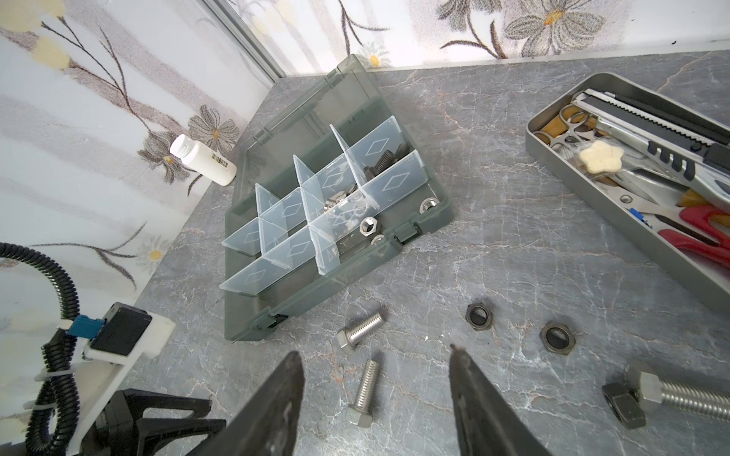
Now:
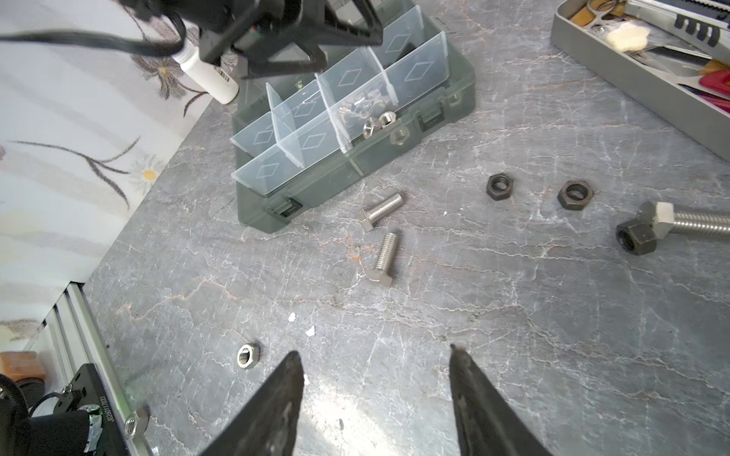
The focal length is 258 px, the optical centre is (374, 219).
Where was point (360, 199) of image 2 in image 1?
[344, 309]
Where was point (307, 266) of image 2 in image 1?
hidden
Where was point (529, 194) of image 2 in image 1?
[510, 327]
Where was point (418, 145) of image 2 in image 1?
[399, 254]
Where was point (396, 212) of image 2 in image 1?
[378, 331]
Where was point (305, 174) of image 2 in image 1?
[293, 278]
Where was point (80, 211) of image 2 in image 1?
[89, 299]
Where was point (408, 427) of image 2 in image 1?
out of view
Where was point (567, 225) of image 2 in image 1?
[550, 371]
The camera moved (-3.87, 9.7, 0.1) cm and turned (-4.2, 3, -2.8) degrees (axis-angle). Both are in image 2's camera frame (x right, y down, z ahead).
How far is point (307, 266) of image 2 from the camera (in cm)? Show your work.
In image 1: hidden, so can't triangulate
Depth ≈ 30.0 cm
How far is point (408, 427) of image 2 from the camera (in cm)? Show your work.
In image 1: out of view, so can't triangulate
Depth ≈ 20.5 cm
